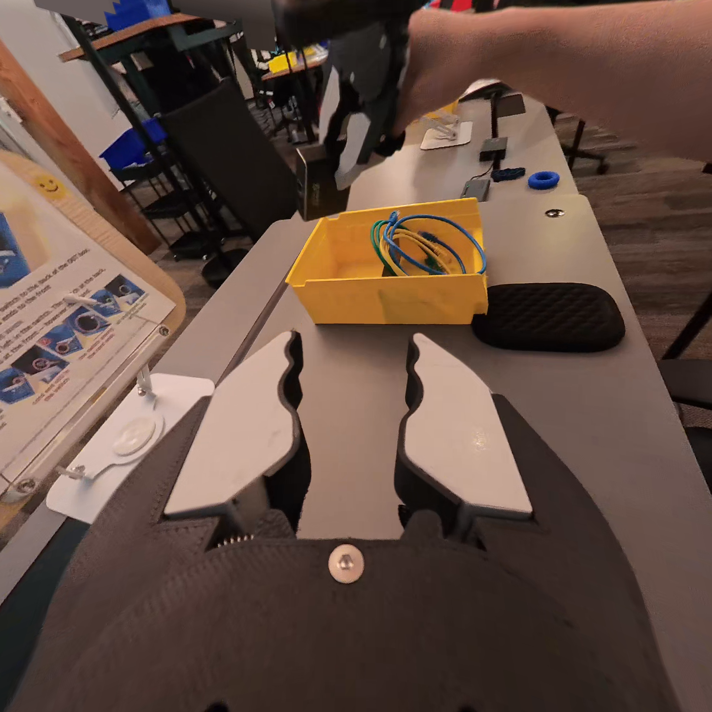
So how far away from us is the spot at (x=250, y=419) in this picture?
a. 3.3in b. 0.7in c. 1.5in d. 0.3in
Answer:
a
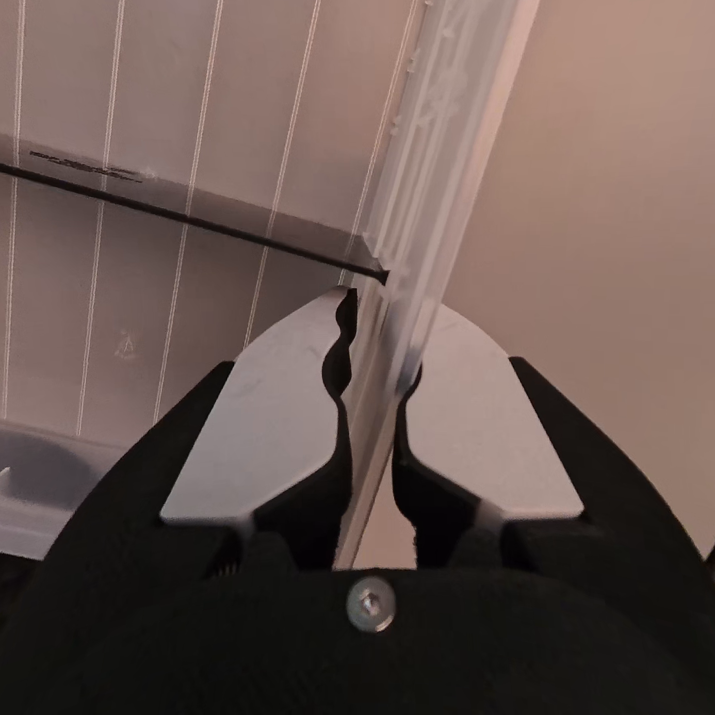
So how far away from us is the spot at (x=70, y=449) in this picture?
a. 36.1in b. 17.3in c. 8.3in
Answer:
c
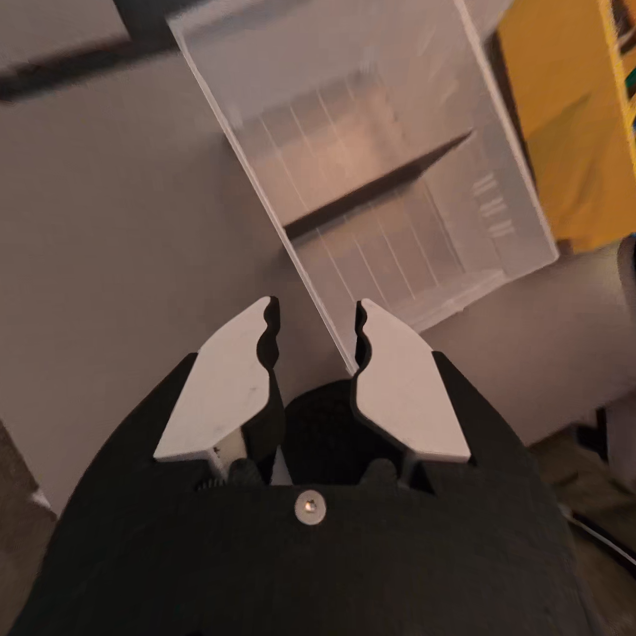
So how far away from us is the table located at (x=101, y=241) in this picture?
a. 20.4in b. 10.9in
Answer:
b
